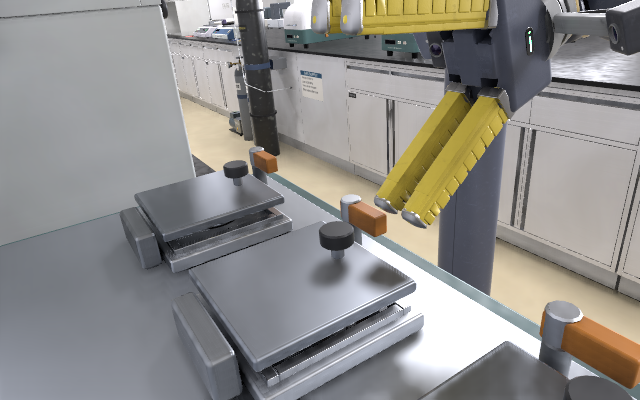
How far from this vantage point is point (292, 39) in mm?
3448

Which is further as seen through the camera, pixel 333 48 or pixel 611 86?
pixel 333 48

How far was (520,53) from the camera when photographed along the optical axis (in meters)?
0.303

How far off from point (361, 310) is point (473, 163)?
13.1 centimetres

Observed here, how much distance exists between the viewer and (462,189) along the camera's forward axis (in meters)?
1.114

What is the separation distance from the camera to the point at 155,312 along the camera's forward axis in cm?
36.3

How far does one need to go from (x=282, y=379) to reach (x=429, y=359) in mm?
98

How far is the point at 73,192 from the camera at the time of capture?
0.657 metres

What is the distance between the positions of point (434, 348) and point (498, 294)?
1.772 meters

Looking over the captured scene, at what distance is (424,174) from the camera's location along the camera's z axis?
338 mm

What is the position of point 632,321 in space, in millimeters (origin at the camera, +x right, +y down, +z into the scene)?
(1184, 460, 1705)

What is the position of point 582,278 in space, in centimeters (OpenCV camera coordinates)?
(114.7, 34.3, 196.7)

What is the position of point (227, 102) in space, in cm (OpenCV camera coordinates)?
(-101.5, -107.0, 494.0)

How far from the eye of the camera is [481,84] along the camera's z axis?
0.318 m

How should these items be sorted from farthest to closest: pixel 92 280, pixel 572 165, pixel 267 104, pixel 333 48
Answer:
pixel 267 104, pixel 333 48, pixel 572 165, pixel 92 280

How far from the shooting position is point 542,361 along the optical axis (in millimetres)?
250

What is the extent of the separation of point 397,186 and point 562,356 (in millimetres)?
148

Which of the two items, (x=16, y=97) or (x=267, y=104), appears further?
(x=267, y=104)

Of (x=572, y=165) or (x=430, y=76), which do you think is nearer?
(x=572, y=165)

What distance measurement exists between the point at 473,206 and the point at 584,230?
3.390 feet

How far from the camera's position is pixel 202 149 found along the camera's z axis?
4.138m

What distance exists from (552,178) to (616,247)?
1.184 ft

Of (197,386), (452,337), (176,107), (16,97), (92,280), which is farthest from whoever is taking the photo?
(176,107)
